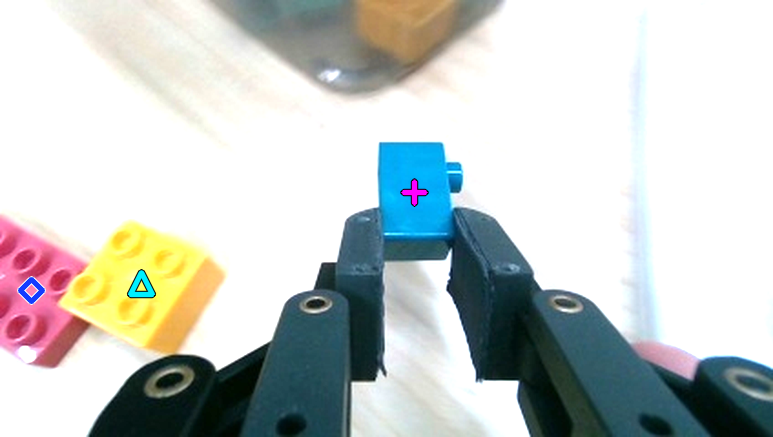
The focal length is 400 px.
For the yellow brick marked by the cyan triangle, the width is 36 mm.
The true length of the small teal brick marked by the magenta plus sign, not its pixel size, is 34 mm.
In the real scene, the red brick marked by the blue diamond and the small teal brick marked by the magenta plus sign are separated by 127 mm, point to point.
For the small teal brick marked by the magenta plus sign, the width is 18 mm.
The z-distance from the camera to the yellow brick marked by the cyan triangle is 118 mm.
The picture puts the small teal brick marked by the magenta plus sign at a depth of 104 mm.
